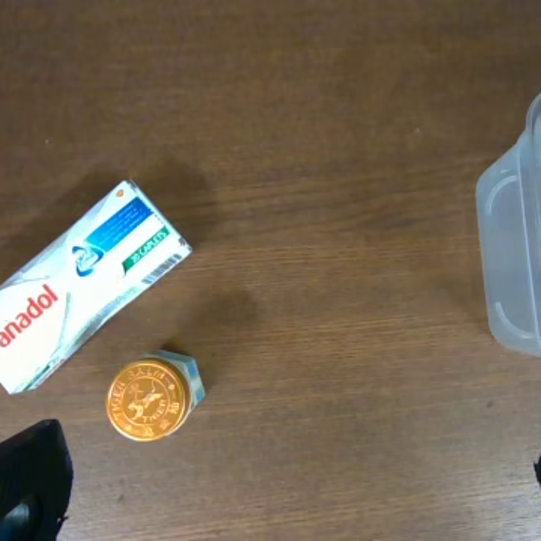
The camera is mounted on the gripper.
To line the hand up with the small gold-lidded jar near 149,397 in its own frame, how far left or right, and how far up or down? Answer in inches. left by 3.0; down by 3.4
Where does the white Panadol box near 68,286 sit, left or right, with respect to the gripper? left
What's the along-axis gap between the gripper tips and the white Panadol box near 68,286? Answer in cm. 15.4
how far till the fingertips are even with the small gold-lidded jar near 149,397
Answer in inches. 4.4
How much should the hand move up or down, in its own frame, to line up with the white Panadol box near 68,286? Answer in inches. down by 1.8
